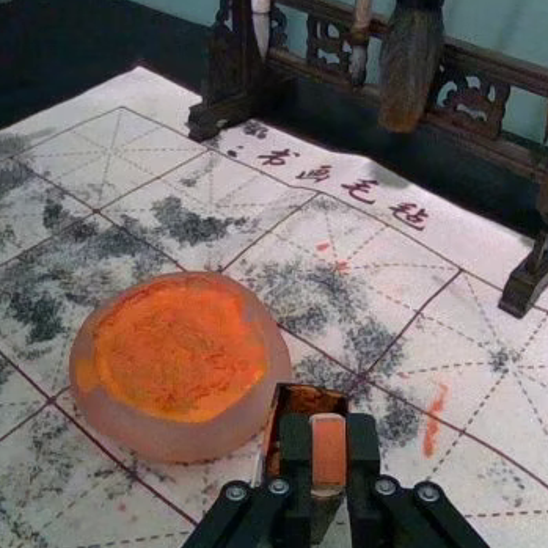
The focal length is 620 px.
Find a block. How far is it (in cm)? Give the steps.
Pixel: (328, 451)
Endpoints: (328, 413), (328, 496)
Size in the image = 496 - 413 = 83 px
Physical size: about 1.9 cm
Depth = focal length * physical size / size in the image = 620 * 1.9 / 83 = 14.2 cm
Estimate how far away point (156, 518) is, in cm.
22.3
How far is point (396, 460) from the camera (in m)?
0.240
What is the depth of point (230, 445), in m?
0.236
